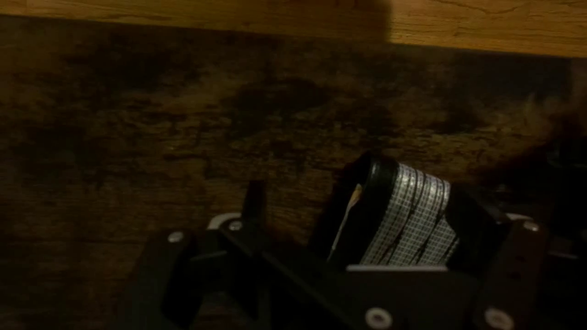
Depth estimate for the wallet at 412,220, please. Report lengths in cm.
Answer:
About 19.4 centimetres.
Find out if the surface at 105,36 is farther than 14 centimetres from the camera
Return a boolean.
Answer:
True
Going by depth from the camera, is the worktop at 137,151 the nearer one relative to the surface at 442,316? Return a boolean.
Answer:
False
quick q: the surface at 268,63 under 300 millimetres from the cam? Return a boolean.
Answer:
True
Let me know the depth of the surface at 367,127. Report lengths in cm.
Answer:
About 20.6 centimetres.
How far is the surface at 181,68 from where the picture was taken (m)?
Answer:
About 0.188 metres.
